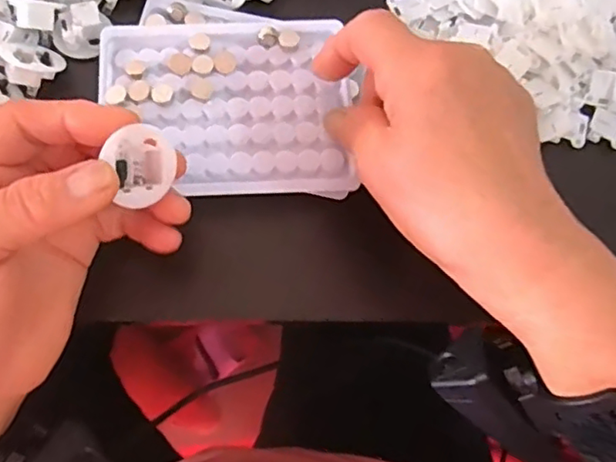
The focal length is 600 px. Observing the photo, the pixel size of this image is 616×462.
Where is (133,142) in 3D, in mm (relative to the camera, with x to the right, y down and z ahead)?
(-68, -35, 226)

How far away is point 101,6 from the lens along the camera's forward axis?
12.87 inches

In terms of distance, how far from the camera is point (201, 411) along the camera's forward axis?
0.918 metres

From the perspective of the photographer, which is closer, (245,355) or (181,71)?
(181,71)

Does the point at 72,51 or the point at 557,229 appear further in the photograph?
the point at 72,51

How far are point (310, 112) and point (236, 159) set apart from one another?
0.046 metres

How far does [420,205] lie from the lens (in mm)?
237

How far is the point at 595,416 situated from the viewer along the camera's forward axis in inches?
9.33

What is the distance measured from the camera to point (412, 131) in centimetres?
22.9

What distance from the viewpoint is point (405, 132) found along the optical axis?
0.231 metres

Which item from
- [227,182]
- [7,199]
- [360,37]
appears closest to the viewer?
[7,199]

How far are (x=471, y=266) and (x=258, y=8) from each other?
7.86 inches

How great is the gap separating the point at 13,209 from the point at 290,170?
5.45 inches

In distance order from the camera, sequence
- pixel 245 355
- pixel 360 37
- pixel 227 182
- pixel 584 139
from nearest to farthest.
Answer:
pixel 360 37 < pixel 227 182 < pixel 584 139 < pixel 245 355

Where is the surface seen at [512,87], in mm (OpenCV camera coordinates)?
(80, -57, 244)

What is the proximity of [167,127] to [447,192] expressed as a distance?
145 mm

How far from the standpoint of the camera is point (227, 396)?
928 mm

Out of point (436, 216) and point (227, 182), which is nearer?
point (436, 216)

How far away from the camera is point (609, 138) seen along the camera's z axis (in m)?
0.335

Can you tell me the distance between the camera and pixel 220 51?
1.018ft

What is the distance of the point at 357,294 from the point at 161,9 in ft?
0.618

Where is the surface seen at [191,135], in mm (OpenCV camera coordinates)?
(-60, -49, 299)

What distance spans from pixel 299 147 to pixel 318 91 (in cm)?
3.4
